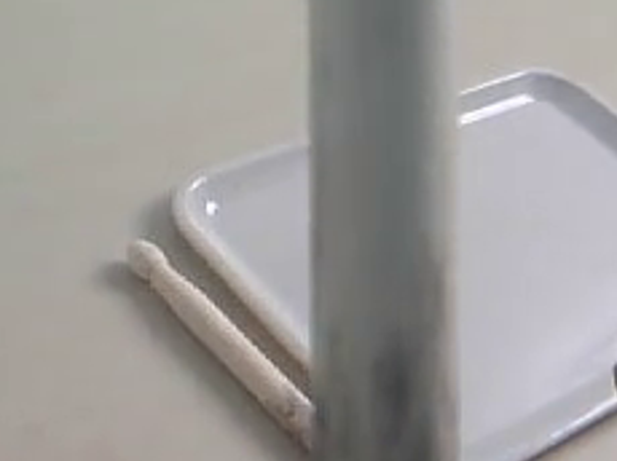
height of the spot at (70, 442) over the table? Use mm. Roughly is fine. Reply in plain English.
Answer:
Its height is 0 millimeters.
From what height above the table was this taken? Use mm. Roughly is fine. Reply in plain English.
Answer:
It's 376 millimeters up.
